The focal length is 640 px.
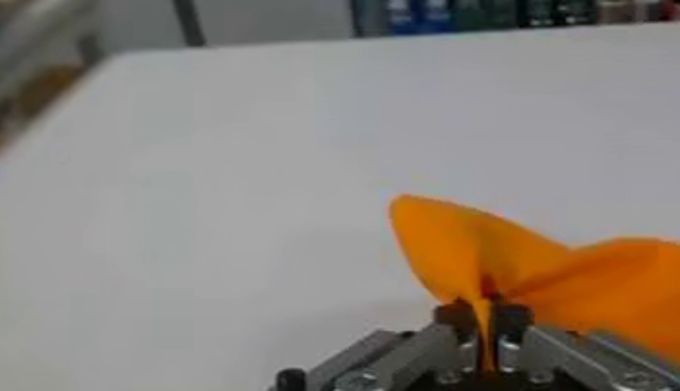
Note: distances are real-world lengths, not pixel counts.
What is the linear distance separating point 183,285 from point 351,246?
0.097 m

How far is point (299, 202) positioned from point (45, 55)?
23.58 inches

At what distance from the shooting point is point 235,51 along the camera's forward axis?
24.87 inches

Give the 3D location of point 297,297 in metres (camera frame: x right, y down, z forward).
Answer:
(-0.021, 0.055, 0.359)

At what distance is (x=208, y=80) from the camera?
59.2 centimetres

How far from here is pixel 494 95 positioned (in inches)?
19.24

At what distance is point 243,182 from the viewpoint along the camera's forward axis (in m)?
0.455

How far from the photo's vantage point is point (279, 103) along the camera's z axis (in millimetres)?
535

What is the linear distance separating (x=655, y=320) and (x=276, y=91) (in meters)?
0.367

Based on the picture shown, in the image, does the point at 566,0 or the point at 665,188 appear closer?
the point at 665,188

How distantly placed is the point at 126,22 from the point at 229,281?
73.18 inches

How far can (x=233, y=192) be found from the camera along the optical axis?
44.9cm

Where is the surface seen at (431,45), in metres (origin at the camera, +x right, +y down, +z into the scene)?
(0.084, -0.137, 0.575)

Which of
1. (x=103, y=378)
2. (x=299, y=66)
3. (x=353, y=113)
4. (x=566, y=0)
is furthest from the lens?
(x=566, y=0)

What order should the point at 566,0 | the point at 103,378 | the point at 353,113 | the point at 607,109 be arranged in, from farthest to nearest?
the point at 566,0, the point at 353,113, the point at 607,109, the point at 103,378

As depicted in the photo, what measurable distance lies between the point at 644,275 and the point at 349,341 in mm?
151

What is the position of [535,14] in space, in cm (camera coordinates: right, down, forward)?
(40.0, -37.1, 124.9)

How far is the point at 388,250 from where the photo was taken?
37.4 centimetres

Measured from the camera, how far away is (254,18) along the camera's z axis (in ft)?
6.459

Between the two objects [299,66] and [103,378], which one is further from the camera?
[299,66]

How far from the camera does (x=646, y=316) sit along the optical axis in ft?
0.944

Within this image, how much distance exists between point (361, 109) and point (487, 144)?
114 millimetres

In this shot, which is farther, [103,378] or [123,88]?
[123,88]
